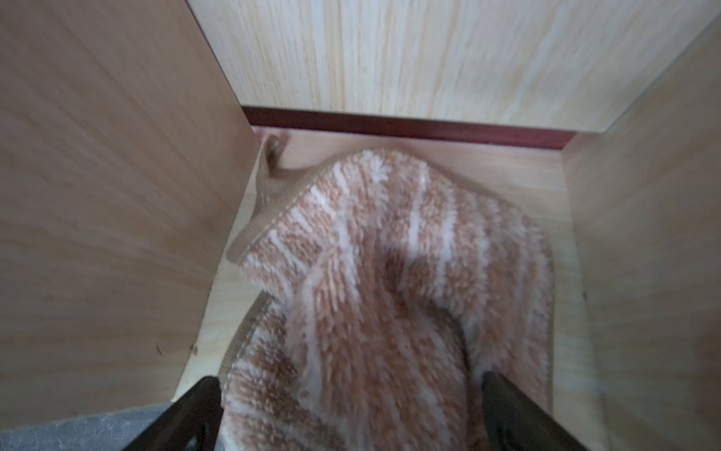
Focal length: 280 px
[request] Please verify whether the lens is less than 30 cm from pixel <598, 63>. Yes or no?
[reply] Yes.
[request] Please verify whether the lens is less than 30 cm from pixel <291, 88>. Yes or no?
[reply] Yes.
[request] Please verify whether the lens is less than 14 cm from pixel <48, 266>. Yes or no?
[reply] Yes.
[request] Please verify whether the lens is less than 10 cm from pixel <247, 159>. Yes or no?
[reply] No.
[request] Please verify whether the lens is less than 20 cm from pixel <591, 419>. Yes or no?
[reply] Yes.
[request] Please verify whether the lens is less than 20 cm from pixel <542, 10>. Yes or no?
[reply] Yes.
